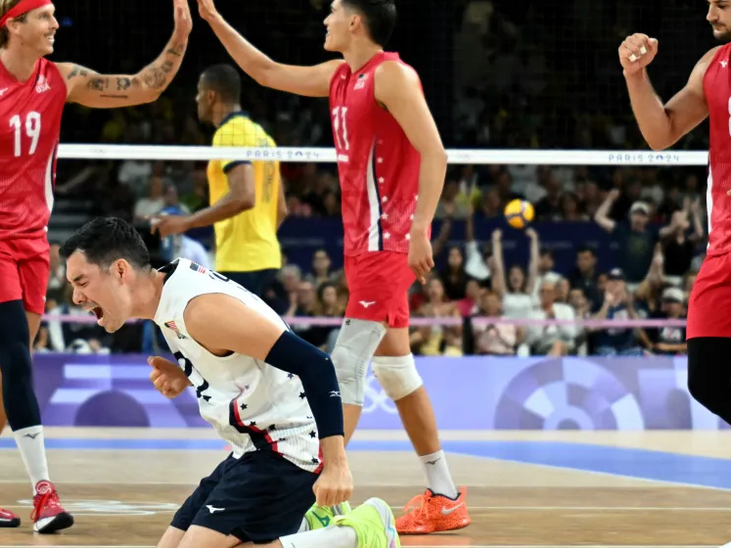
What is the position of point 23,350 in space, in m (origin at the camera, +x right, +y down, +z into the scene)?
(-1.45, 0.33, 12.89)

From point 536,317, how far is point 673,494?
16952mm

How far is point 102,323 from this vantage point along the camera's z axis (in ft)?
30.5

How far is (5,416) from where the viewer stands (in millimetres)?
13242

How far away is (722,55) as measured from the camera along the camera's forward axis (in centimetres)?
1185

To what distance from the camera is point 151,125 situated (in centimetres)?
4094

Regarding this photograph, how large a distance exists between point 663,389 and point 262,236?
10.9 meters

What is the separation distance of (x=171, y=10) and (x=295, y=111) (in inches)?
93.5

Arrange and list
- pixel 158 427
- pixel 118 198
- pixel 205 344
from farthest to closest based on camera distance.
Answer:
pixel 118 198 → pixel 158 427 → pixel 205 344

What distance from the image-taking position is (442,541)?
12275mm

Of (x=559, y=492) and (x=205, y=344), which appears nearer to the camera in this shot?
(x=205, y=344)

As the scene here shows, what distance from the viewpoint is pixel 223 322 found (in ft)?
28.9

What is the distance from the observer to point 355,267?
42.6 feet

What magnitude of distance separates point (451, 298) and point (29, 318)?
20.0 meters

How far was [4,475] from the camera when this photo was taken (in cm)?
1779

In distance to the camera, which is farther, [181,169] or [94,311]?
[181,169]

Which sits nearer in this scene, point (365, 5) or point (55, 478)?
point (365, 5)

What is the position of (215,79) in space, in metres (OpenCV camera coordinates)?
(-0.93, -1.21, 18.94)

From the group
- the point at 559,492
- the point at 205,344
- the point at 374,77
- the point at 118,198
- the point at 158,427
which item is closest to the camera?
the point at 205,344

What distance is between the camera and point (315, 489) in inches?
344

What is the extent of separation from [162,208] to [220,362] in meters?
25.4

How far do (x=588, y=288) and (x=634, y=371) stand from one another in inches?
154

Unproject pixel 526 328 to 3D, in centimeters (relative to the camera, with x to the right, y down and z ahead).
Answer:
(174, 59, 3303)
